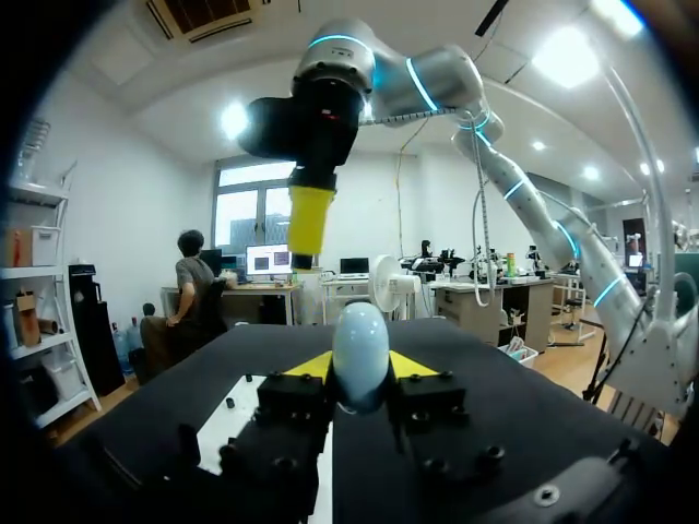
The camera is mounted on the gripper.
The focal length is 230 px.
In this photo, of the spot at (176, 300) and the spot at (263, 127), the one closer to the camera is the spot at (263, 127).
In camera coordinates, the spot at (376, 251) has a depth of 2.84 meters.
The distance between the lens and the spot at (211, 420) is 0.19 meters.
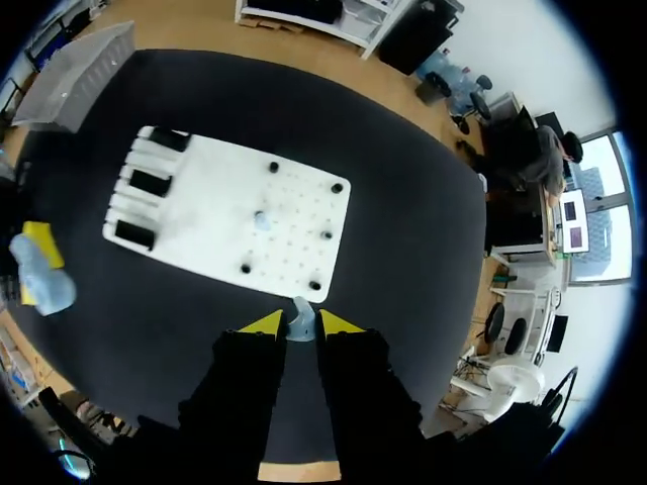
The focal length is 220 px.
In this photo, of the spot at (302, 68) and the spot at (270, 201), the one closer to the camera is the spot at (270, 201).
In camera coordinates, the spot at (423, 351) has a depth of 0.29 meters.
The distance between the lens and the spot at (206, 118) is 0.23 meters.
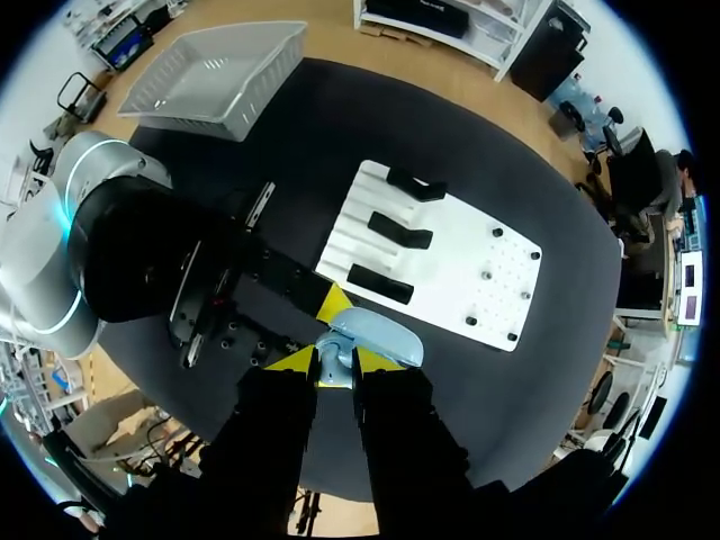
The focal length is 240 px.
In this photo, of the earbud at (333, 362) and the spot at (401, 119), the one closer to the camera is the earbud at (333, 362).
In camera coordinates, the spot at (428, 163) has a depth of 0.28 meters.
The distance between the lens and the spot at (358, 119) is 0.29 meters.
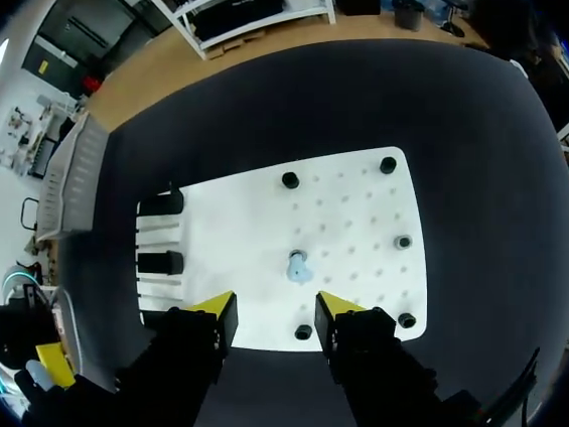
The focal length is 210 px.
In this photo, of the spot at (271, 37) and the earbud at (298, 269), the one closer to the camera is the earbud at (298, 269).
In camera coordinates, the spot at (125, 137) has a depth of 0.29 meters.
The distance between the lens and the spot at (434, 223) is 0.14 meters.
